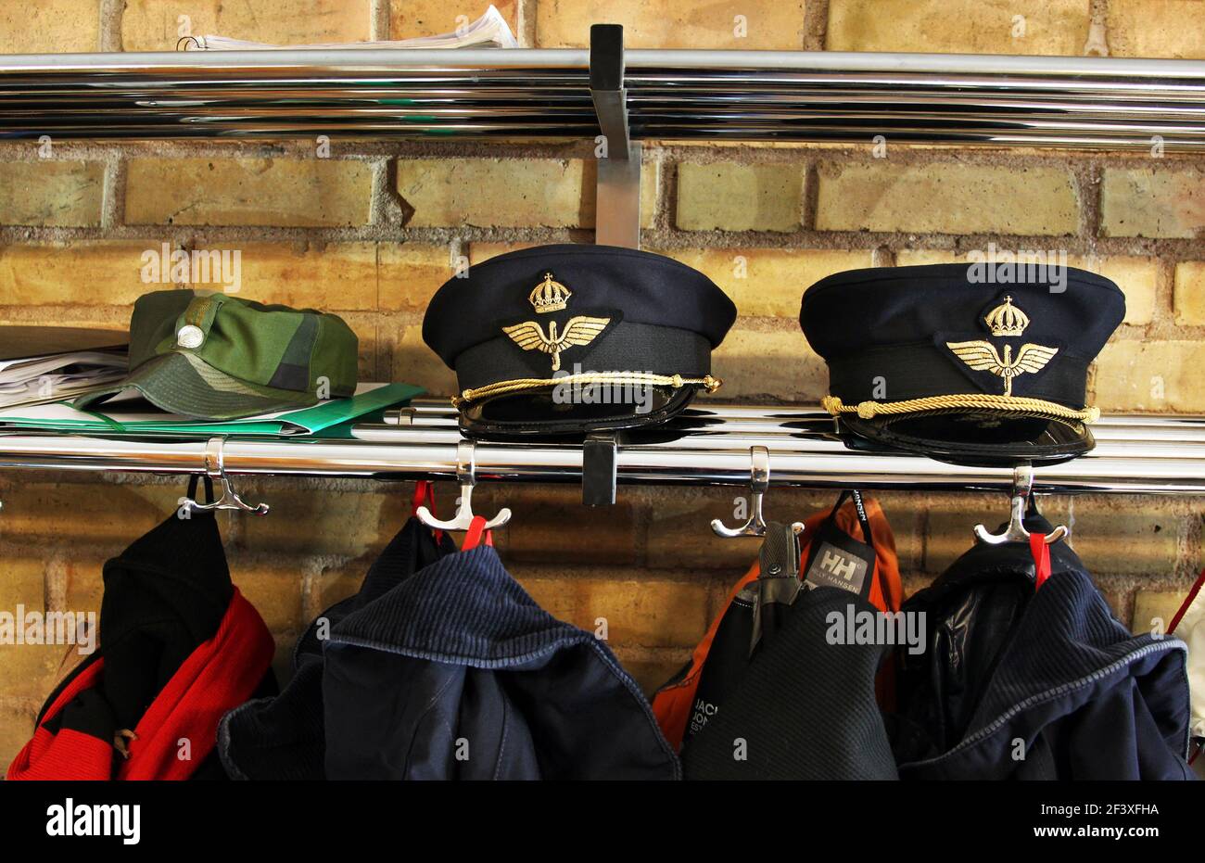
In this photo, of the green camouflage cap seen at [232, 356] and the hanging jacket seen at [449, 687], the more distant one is the green camouflage cap.
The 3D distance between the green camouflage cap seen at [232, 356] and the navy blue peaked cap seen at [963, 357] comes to 59 centimeters.
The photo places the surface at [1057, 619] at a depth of 77 centimeters.
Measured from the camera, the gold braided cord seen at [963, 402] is 83 centimeters away.
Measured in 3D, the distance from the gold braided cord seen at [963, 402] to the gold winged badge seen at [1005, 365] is 5 centimeters.
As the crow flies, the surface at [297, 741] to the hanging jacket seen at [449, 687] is 17 centimeters.
